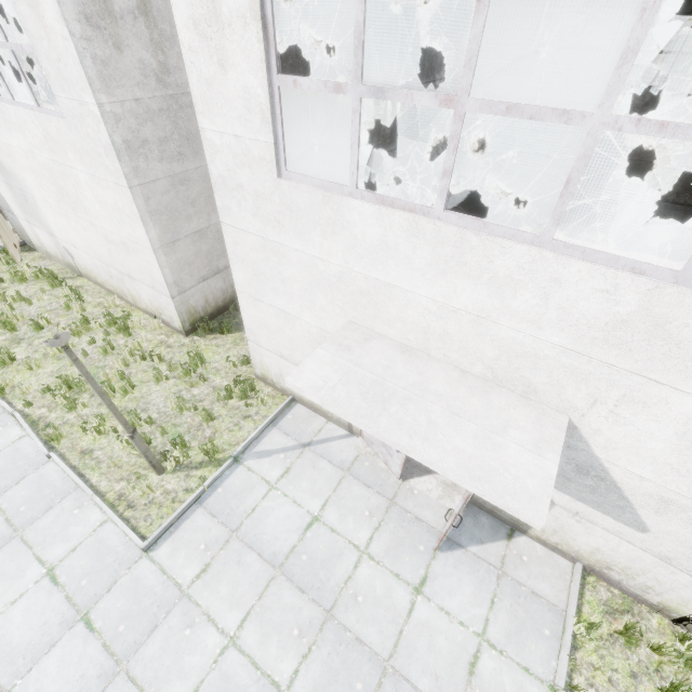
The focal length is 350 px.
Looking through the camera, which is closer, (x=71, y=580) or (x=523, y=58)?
(x=71, y=580)

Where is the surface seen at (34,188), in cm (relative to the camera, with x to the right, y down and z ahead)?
(-861, -434, 955)

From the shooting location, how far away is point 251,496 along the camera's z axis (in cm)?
640

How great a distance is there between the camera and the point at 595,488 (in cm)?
460

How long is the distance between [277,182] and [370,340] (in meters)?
2.51

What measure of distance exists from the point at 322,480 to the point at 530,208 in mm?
16596

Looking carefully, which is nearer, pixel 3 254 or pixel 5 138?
pixel 5 138

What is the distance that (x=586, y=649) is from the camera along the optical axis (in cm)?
495

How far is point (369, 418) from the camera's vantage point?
4082 millimetres

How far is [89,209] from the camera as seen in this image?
8.35 m

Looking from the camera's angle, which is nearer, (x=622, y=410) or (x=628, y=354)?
(x=628, y=354)

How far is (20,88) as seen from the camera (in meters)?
27.1

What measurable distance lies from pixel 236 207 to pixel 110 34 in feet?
12.1

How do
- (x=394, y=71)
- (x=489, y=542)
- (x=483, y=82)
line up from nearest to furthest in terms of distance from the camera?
(x=489, y=542)
(x=394, y=71)
(x=483, y=82)

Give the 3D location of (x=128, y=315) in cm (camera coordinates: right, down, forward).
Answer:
(-620, -88, 984)

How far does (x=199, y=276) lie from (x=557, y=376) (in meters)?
8.37

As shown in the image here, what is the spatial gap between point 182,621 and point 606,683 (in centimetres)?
596

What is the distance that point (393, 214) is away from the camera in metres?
3.99

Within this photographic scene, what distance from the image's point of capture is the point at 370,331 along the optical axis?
5238 millimetres

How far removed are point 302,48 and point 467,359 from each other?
5.59 meters

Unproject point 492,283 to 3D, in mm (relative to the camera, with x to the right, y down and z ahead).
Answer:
(1606, -682, 3793)

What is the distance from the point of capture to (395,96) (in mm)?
3338

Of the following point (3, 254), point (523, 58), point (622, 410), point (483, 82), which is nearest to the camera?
point (622, 410)
